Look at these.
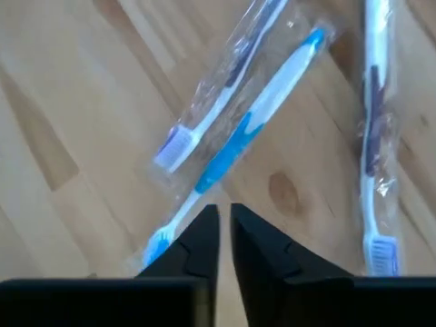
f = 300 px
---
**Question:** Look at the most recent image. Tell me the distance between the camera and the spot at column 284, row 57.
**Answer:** ~17.3 cm

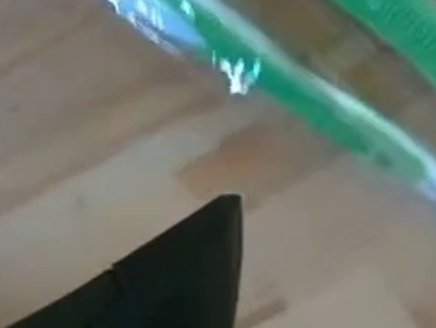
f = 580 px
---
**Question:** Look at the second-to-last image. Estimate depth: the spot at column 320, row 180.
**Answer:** ~17.9 cm

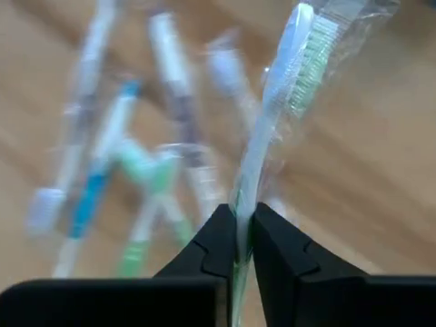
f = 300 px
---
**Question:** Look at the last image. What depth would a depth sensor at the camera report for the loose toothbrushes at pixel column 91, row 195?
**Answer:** ~21.0 cm

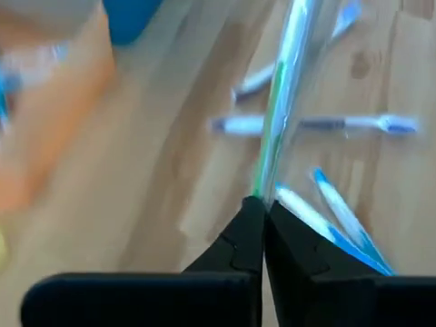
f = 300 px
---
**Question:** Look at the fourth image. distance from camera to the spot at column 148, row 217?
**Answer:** ~23.7 cm

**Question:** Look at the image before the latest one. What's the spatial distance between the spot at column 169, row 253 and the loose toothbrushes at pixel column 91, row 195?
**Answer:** ~7.0 cm

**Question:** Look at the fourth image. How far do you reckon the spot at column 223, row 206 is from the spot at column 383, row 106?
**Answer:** ~18.7 cm

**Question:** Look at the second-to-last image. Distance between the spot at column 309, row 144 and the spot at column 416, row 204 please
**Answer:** ~7.8 cm

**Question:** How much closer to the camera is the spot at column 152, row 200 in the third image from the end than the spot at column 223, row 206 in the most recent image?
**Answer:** 11.2 cm

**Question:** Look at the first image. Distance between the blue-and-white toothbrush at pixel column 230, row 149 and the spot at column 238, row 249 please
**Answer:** ~9.8 cm

